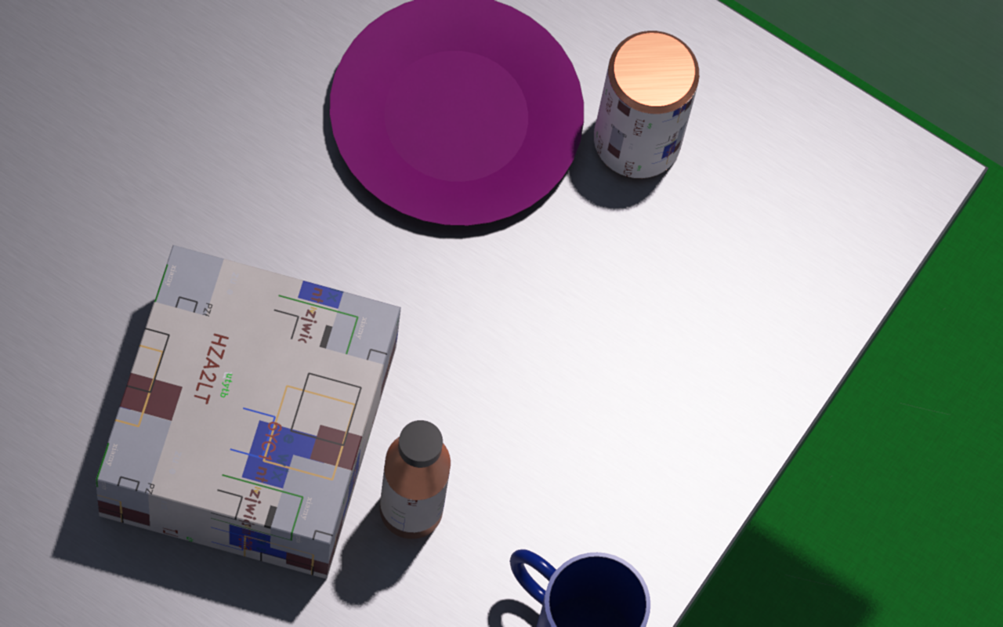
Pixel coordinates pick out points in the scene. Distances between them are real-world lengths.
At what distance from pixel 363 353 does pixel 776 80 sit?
16.27 inches

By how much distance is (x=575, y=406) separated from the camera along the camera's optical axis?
268.8 cm

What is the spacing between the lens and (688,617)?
11.044 ft

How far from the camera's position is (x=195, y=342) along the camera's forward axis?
260.1cm

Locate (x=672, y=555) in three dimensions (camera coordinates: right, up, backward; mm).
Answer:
(122, -173, -2650)

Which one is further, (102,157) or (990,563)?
(990,563)

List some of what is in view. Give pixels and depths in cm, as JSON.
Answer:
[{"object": "can", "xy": [646, 103], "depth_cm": 264.7}, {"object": "bottle", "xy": [414, 480], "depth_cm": 254.0}]

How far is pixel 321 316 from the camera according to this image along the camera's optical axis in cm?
261.5

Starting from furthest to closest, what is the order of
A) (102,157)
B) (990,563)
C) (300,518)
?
(990,563) → (102,157) → (300,518)

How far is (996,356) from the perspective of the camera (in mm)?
3483

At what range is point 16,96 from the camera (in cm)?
274.9

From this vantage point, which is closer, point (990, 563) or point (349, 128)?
point (349, 128)

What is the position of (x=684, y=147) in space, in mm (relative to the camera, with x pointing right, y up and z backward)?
(137, 124, -2771)

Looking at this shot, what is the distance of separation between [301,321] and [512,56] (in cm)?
30.0

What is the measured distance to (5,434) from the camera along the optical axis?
2650mm

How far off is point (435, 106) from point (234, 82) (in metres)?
0.151

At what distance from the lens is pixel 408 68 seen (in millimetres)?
2776

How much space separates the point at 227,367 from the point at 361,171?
213 millimetres
